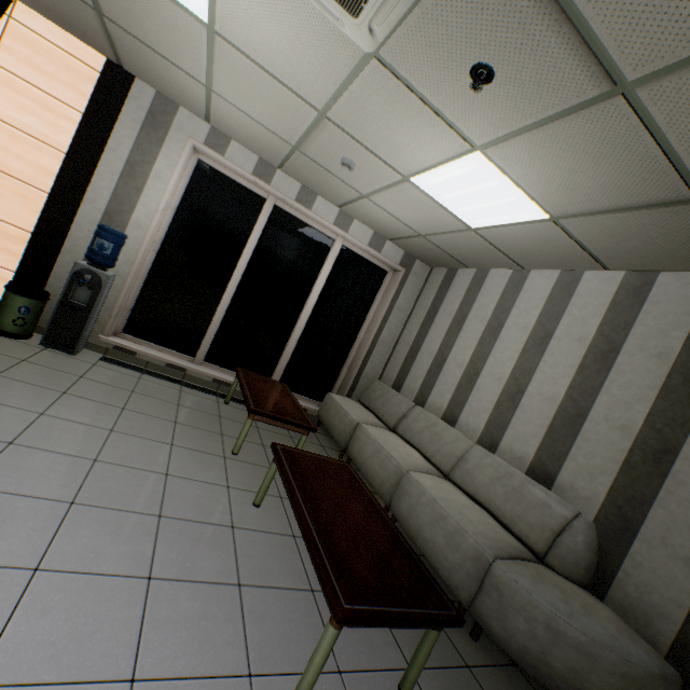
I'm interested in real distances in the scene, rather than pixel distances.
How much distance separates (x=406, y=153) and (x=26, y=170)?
13.9ft

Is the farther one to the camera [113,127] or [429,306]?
[429,306]

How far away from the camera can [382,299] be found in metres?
6.04

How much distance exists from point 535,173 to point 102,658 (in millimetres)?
3692

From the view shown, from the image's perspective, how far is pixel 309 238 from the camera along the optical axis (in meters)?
5.44

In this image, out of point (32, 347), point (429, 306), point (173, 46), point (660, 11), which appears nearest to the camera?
point (660, 11)

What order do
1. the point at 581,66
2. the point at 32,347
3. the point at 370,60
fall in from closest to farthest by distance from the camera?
the point at 581,66
the point at 370,60
the point at 32,347

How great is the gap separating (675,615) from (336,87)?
14.3 feet

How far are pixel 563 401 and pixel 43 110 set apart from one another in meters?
6.35

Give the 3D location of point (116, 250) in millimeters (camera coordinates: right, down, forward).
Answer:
(-2698, -1116, 4082)

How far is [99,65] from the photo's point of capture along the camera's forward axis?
394cm

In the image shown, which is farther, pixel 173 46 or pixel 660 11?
pixel 173 46

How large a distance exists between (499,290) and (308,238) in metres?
2.92

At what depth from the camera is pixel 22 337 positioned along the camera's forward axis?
386 centimetres

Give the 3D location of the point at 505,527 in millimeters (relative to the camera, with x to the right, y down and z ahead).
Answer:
(1485, 1695, 3199)

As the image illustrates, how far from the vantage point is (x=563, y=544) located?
2.75m

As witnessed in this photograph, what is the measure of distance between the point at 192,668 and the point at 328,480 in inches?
52.4

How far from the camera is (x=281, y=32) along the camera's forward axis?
2355 millimetres

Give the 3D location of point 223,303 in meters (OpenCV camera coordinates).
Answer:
(-1.79, -0.61, 5.10)

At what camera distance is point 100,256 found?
3980mm

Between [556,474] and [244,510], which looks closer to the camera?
[244,510]

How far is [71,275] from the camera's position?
3.89m

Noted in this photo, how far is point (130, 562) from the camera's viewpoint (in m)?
1.88
